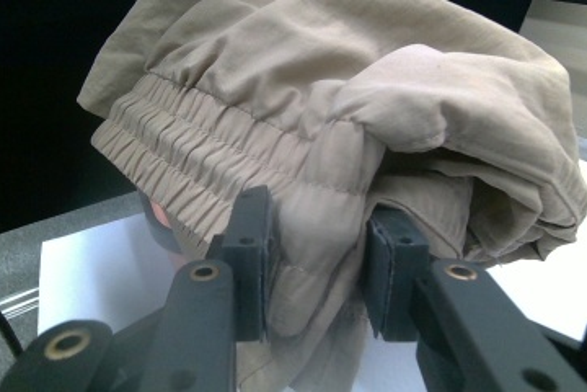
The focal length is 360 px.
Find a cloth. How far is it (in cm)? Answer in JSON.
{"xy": [317, 221], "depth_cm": 8.2}
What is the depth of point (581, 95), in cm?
119.4
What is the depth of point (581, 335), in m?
0.237
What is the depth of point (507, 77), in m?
0.089
